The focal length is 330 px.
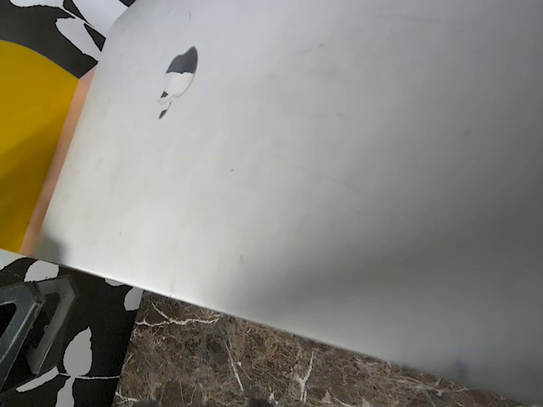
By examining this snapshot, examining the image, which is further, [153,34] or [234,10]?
[153,34]

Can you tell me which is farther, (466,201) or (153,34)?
(153,34)

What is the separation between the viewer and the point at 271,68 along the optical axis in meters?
0.145

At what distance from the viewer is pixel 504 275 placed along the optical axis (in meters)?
0.079

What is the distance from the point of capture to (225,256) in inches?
4.76

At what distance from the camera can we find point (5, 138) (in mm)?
296

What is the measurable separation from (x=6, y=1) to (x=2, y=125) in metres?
0.247

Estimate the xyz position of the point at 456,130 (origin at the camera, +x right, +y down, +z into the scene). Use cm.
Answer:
(4.3, -1.6, 9.4)

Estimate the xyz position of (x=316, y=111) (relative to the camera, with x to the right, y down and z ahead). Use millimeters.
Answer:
(14, -29, 122)

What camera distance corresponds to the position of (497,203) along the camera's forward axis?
0.275ft

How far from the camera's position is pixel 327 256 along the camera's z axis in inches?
3.97

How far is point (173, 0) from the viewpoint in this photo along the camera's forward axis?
233 millimetres

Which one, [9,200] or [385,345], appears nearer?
[385,345]

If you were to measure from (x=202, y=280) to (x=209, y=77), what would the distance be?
0.100 m

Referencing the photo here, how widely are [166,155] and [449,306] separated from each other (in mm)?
135

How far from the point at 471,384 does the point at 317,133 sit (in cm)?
7.4

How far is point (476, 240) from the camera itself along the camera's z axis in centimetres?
8.3

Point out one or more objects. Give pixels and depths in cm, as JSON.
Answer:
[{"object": "laptop lid", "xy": [344, 147], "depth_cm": 11.0}]
